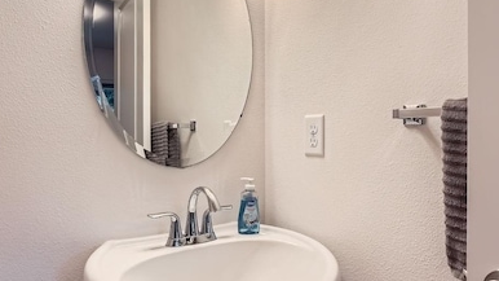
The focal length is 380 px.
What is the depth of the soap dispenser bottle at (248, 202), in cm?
116.7
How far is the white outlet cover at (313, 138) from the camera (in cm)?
111.8
